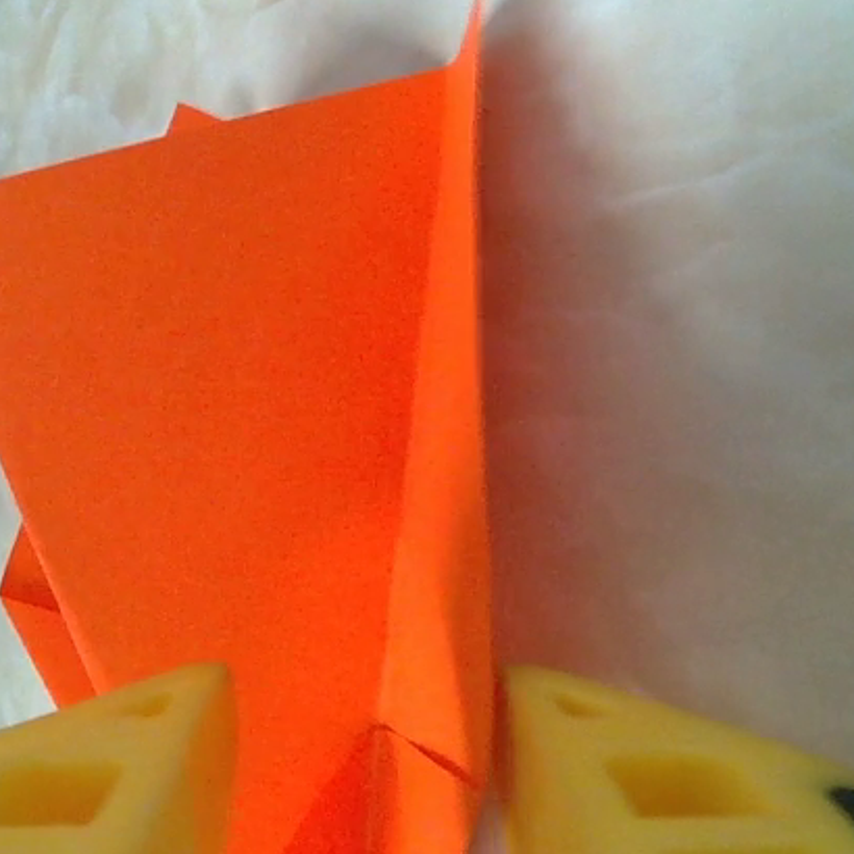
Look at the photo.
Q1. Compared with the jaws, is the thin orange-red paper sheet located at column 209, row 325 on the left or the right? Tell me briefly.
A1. For the thin orange-red paper sheet, it's left.

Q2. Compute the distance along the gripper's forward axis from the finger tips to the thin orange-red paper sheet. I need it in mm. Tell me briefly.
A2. That'd be 33 mm.

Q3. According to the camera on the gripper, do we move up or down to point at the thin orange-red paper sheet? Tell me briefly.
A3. Up, in its own frame.

